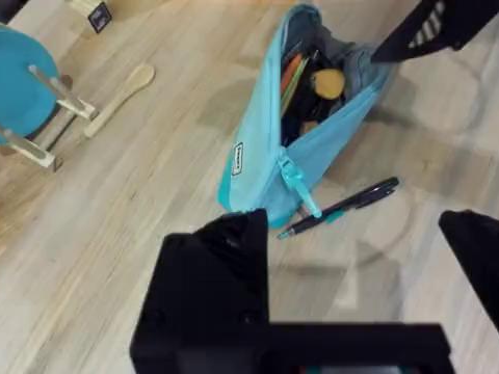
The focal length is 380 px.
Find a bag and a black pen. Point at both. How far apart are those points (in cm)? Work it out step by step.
Bag: at (273, 171), depth: about 32.4 cm
Black pen: at (382, 190), depth: about 40.8 cm
Offset in the image plane: about 11.9 cm
Depth offset = 40.8 - 32.4 = 8.4 cm
Total distance = sqrt(offset in the image plane^2 + depth offset^2) = sqrt(11.9^2 + 8.4^2) = 14.6 cm
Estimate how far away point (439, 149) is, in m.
0.43
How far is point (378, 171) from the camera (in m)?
0.42
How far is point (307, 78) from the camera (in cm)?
41.5
